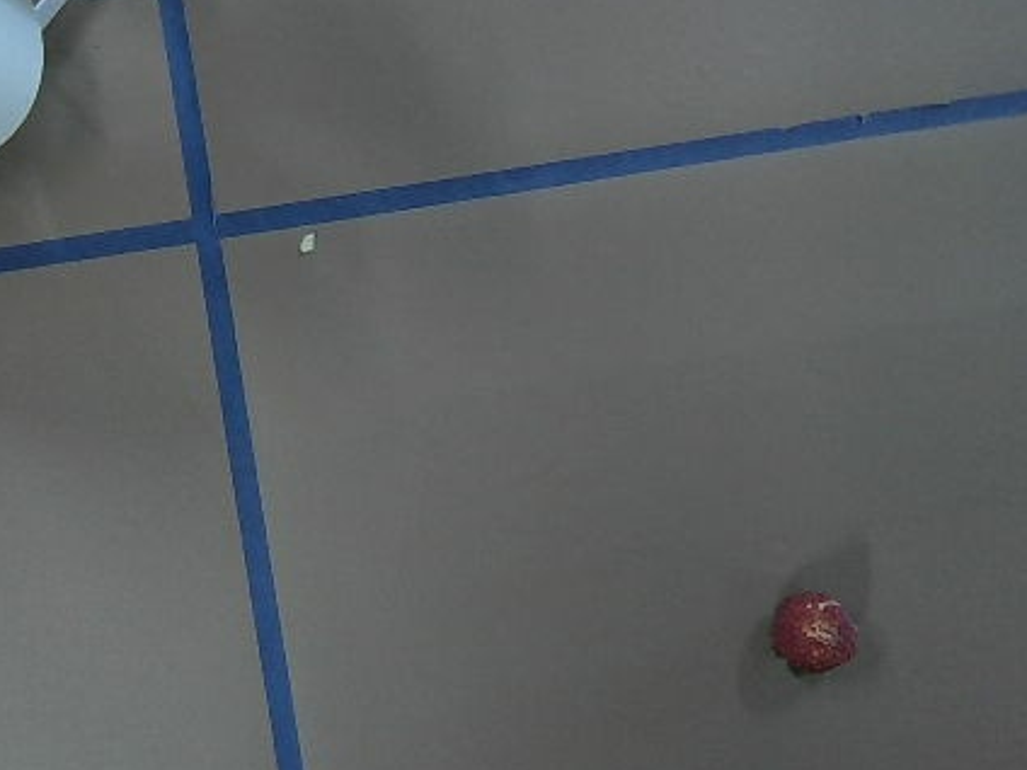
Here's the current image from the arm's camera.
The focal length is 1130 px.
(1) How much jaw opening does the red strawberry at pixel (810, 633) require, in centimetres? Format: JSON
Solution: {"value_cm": 3.0}
